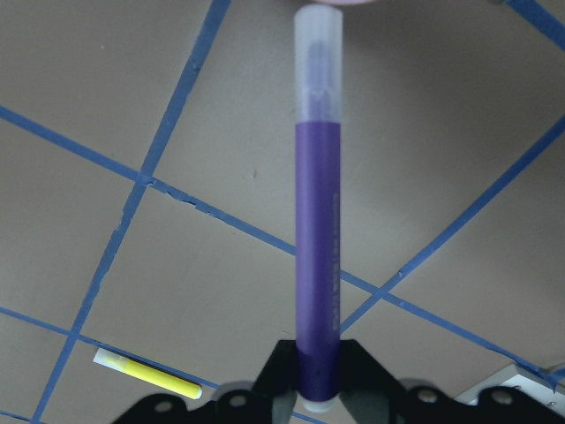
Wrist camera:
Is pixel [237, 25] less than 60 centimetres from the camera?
Yep.
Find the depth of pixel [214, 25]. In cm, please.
25.6 centimetres.
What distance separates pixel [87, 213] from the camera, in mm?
349 millimetres.
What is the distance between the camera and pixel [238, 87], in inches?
11.0 inches.
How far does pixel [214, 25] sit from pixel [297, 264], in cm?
18.1 centimetres.
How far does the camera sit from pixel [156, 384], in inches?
19.0 inches.
